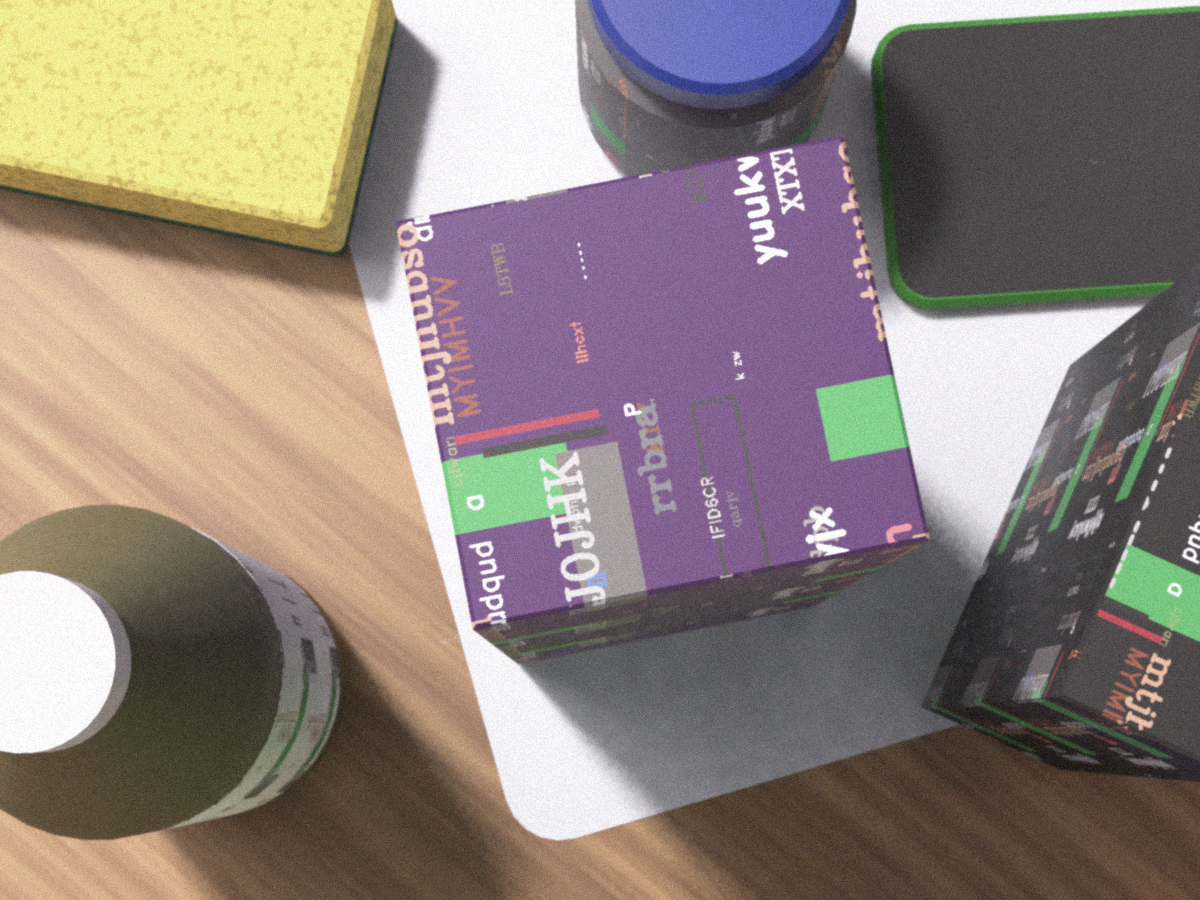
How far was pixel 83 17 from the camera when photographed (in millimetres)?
553

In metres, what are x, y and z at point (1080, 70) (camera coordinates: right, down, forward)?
(0.122, -0.096, 0.581)

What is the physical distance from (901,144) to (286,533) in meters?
0.183

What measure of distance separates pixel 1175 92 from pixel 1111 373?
0.112 m

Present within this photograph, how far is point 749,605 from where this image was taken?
0.490m

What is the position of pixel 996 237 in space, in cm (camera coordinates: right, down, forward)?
(10.0, -5.3, 57.6)

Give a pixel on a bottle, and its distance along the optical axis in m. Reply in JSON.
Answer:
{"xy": [154, 676], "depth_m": 0.407}

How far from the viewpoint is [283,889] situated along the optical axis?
56.5 centimetres

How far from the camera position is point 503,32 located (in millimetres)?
591

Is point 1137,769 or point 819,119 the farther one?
point 819,119

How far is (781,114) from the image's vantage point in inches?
20.14

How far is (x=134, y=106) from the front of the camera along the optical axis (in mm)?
550

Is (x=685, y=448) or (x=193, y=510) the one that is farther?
(x=193, y=510)

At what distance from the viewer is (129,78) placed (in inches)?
21.69

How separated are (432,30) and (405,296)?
0.229 feet

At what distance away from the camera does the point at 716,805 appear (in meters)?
0.567

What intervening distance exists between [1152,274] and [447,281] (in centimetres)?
25.6

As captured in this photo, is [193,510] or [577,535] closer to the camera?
[577,535]
